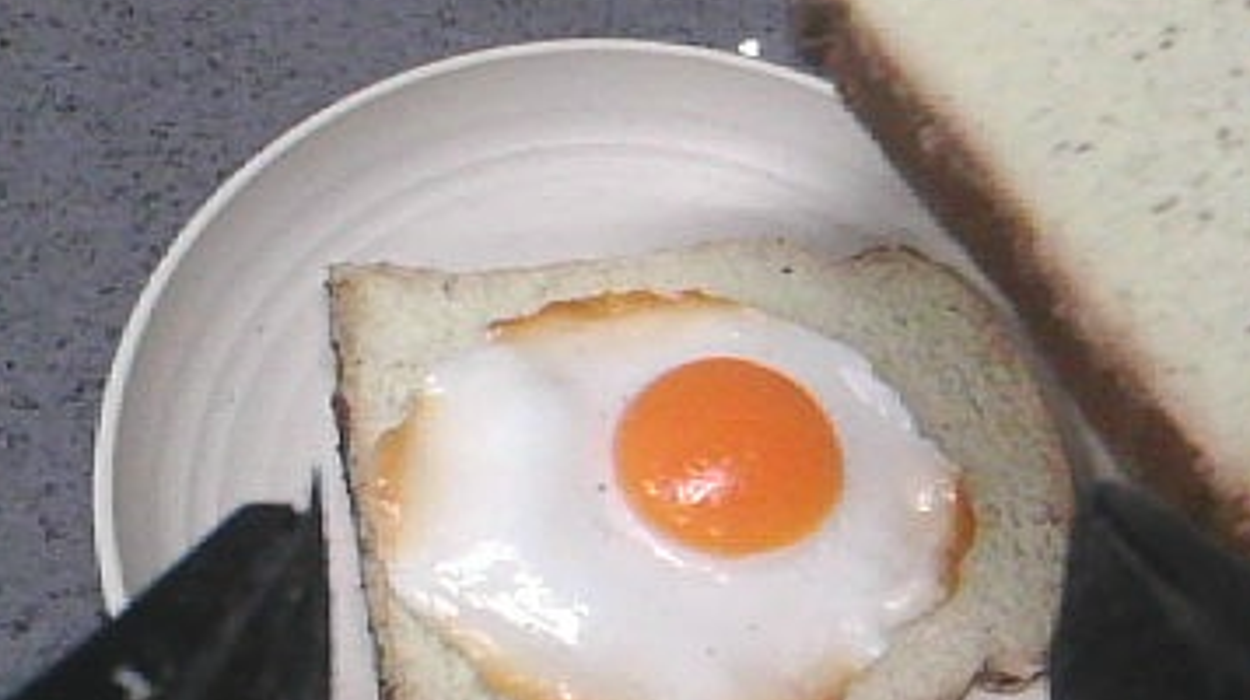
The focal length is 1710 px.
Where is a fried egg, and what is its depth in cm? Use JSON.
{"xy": [663, 505], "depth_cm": 29.9}
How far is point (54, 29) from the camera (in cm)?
37.5
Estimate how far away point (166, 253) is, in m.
0.346
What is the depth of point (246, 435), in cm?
31.5
